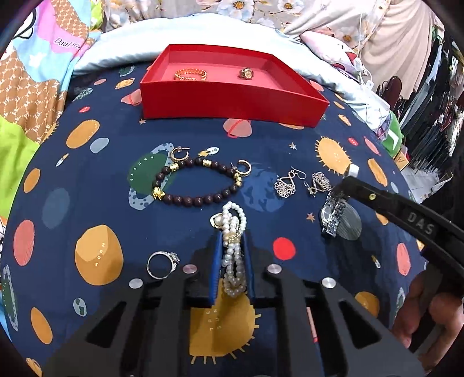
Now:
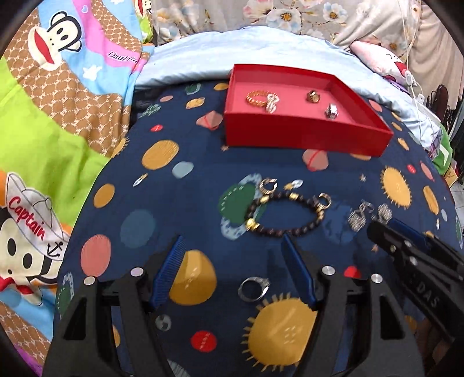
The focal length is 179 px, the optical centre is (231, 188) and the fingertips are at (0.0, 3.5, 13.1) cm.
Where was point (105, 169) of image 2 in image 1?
[35, 155]
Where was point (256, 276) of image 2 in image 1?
[163, 250]
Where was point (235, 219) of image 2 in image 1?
[143, 189]
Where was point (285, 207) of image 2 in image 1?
[199, 174]
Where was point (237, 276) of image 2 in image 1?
[144, 251]
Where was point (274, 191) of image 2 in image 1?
[185, 158]
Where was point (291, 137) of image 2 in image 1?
[211, 105]
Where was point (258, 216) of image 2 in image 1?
[167, 184]
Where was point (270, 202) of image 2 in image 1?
[182, 169]
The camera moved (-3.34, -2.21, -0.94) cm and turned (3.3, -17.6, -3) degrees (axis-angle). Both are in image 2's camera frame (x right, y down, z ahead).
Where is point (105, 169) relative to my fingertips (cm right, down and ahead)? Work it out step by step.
Same point in image 1: (35, 155)
Lens distortion: too large to triangulate
Depth by eye ≈ 21.2 cm
Right of the camera ≈ -18.5 cm
Down from the camera ≈ -2.8 cm
From the fingertips = (right, down, depth) - fingertips = (-18.5, -2.8, 21.2) - (0.0, 3.5, 13.1) = (-18.5, -6.3, 8.1) cm
Between the fingers? no
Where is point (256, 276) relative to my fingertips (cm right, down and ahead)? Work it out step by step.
Same point in image 1: (163, 250)
Lens distortion: too large to triangulate
Depth by eye ≈ 13.1 cm
Right of the camera ≈ 2.0 cm
Down from the camera ≈ 7.1 cm
From the fingertips = (right, down, depth) - fingertips = (2.0, 7.1, 13.1) - (0.0, 3.5, 13.1) = (2.0, 3.6, 0.0) cm
Between the fingers? no
